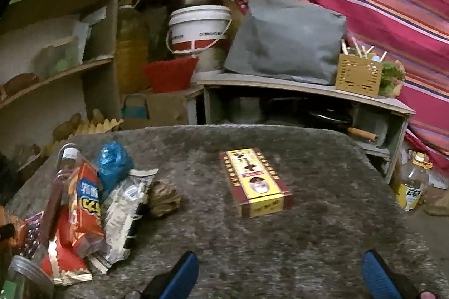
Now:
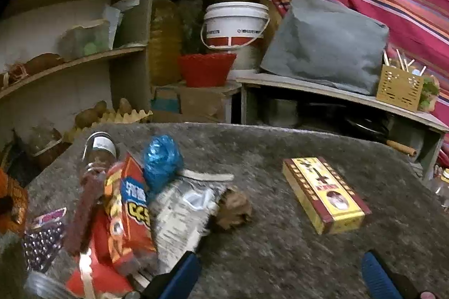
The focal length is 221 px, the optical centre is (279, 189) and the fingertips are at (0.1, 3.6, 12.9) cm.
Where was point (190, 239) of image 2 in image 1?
[125, 224]
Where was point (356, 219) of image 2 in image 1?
[275, 201]
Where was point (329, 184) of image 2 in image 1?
[255, 171]
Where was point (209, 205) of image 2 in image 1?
[139, 195]
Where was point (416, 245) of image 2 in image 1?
[344, 224]
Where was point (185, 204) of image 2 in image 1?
[126, 196]
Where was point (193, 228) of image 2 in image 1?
[128, 214]
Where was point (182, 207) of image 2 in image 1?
[124, 199]
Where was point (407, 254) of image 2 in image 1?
[330, 234]
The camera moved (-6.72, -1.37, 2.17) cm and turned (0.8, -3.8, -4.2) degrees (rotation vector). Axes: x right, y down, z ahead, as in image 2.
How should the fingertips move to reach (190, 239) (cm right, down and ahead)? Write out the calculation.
Same point in image 1: (125, 224)
Lens distortion: too large to triangulate
Estimated depth ~ 15.8 cm
Right of the camera ~ -6.9 cm
Down from the camera ~ 3.9 cm
Offset = (right, down, depth) - fingertips = (-6.9, 3.9, 15.8) - (0.1, 3.6, 12.9) = (-7.0, 0.3, 2.9) cm
Would closing now pinch that exact spot? no
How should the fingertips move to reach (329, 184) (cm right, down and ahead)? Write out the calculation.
Same point in image 1: (255, 171)
Lens distortion: small
Without the rotation = (255, 171) rotated by (-0.8, 3.8, 4.2) degrees = (271, 173)
Disparity in x = 271 - 329 = -58 px
Pixels from centre = 271 - 279 = -8 px
Depth = (focal length * move right - pixels from centre * move ahead) / disparity = (221 * (-6.72) - (-8) * 2.17) / (-58) = (-1485.12 - (-17.36)) / (-58) = -1467.76 / (-58) = 25.3 cm
Right of the camera ~ 5.9 cm
Down from the camera ~ -0.6 cm
Offset = (right, down, depth) - fingertips = (5.9, -0.6, 25.3) - (0.1, 3.6, 12.9) = (5.8, -4.2, 12.4) cm
Would closing now pinch that exact spot? no
